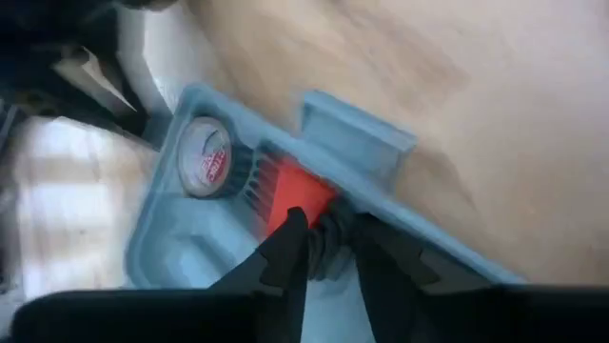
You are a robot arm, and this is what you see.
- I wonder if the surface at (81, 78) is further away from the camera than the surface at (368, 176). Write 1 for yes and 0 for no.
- 1
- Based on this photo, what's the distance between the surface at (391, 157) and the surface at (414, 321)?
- 5.5 cm.
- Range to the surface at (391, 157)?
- 10.4 cm.
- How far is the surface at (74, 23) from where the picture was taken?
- 13.5 cm.
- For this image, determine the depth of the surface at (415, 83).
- 11.9 cm.
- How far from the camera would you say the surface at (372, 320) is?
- 8.7 cm.
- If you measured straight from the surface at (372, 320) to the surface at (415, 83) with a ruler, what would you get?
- 8.6 cm.
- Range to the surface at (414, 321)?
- 6.2 cm.
